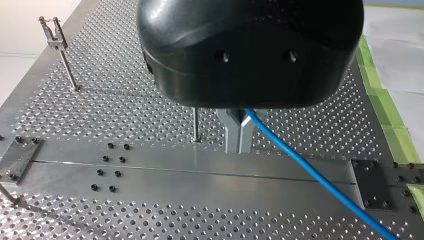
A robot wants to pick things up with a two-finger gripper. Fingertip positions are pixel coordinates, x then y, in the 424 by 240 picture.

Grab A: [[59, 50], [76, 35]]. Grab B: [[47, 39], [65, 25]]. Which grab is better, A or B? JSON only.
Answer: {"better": "B", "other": "misses"}

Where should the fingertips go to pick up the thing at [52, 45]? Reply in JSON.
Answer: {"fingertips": [[34, 28], [69, 35]]}

